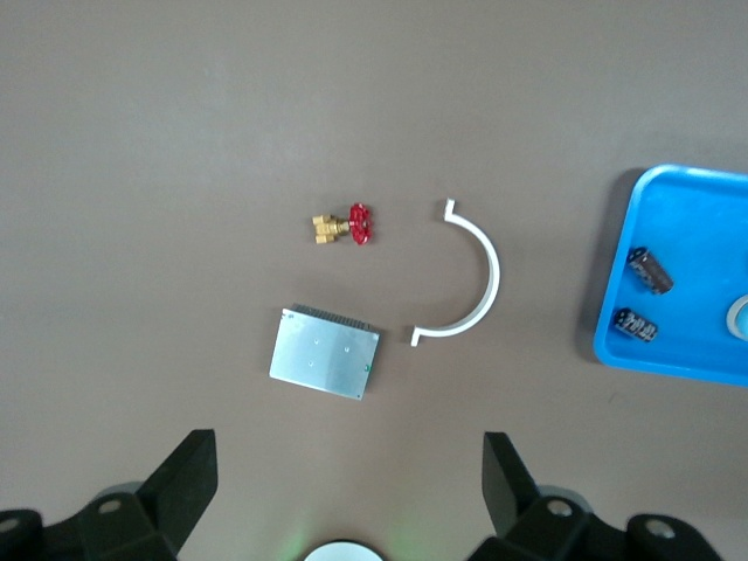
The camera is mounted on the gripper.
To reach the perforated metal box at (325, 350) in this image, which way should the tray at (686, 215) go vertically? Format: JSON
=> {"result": "down"}
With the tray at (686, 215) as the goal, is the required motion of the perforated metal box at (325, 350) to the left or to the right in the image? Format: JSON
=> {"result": "right"}
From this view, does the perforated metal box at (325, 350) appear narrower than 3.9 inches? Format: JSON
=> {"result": false}
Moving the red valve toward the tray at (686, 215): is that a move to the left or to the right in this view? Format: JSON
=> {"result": "right"}
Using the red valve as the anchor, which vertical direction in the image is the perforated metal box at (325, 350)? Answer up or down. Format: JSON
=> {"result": "down"}
